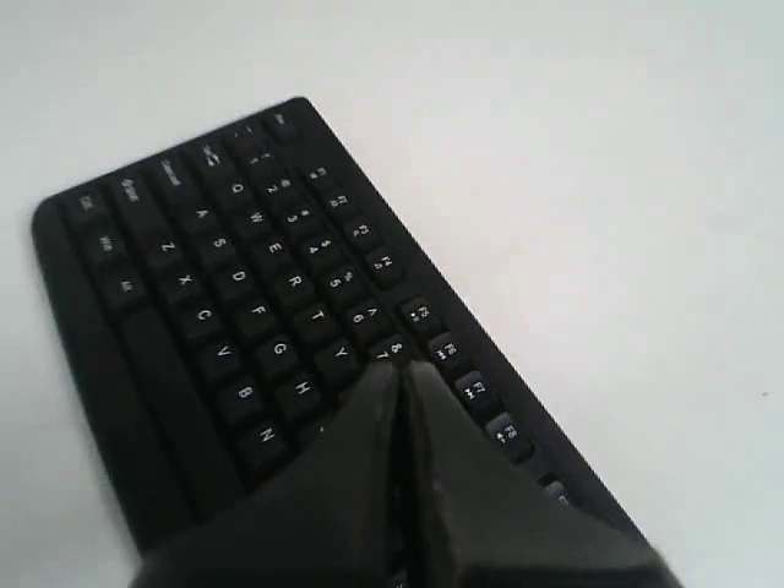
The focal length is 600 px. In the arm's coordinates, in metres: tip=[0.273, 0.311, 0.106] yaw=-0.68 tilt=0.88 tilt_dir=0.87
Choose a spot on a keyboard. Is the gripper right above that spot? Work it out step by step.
Keyboard: at (208, 281)
Where the gripper would land: (380, 523)
Gap right in the image ~ -0.072 m
Gap up in the image ~ 0.089 m
Image right, in the arm's axes = (cos(yaw), sin(yaw)) = (cos(-0.68), sin(-0.68)) = (0.778, -0.629)
Image up, in the arm's axes = (-sin(yaw), cos(yaw)) = (0.629, 0.778)
Move = gap right * image right + gap up * image up = -0.072 * (0.778, -0.629) + 0.089 * (0.629, 0.778) = (0.000, 0.115) m
Goal = tip + move = (0.273, 0.311) + (0.000, 0.115) = (0.273, 0.426) m
Length of the move = sqrt(0.000**2 + 0.115**2) = 0.115 m
Lined up (within 0.02 m)? 0.115 >= 0.02, so no
